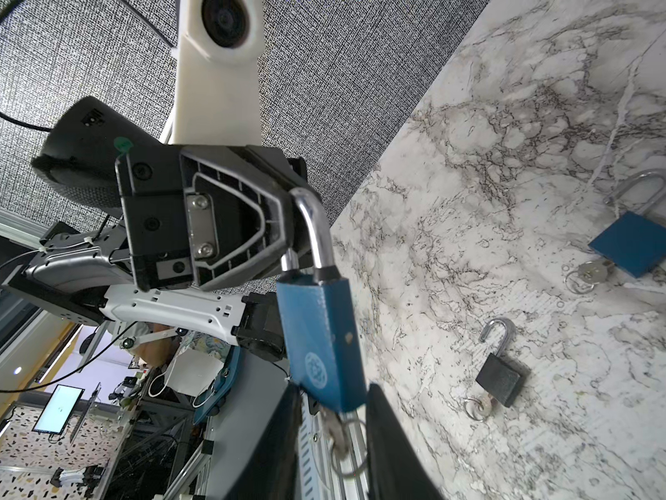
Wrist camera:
Does the camera see pixel (508, 327) from a shorter distance than the blue padlock at (322, 338)? Answer yes or no.
No

Does the camera see pixel (402, 394) from a shorter distance than pixel (470, 85)? Answer yes or no.
Yes

Does the camera see pixel (438, 407) from a shorter distance than pixel (401, 106)? Answer yes or no.
Yes

Does the camera see pixel (308, 134) from a shorter distance than pixel (254, 98)? Answer yes or no.
No

The blue padlock at (322, 338) to pixel (401, 106), how far (inches)?
About 26.8 inches

Roughly how far is pixel (308, 134) from pixel (508, 327) in the actual scene (inches)?
About 21.5 inches

